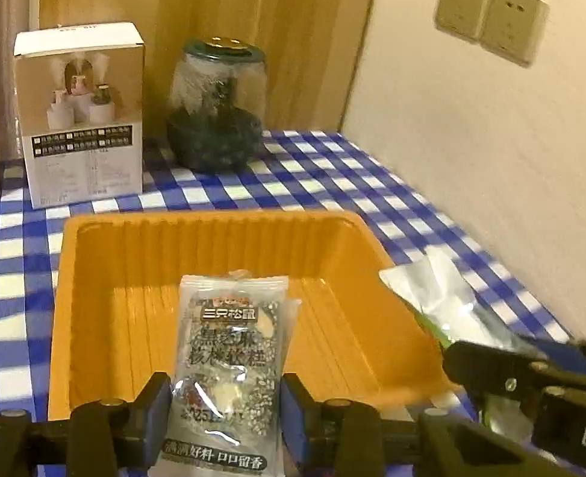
Along the viewing direction, how far away is the spot at pixel [264, 37] in cm?
61.4 centimeters

What's the camera's distance to the spot at pixel [17, 441] in cm?
6.8 centimeters

Report the depth value at the spot at pixel [522, 26]. Answer in cm.
46.1 centimeters

